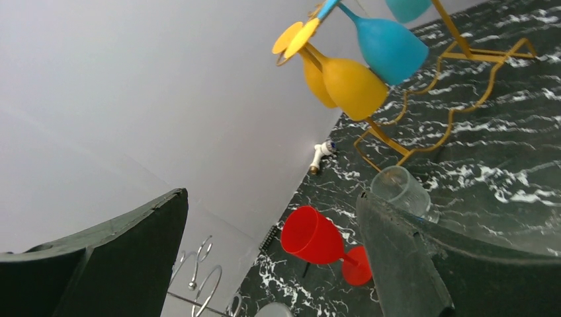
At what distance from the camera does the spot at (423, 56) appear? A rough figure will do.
44cm

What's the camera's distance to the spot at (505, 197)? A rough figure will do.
42cm

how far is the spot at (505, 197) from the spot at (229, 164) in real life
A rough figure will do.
57cm

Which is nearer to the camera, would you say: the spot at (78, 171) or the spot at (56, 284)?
The spot at (56, 284)

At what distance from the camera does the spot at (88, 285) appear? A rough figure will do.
7cm

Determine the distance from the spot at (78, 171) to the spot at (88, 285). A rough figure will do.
64cm

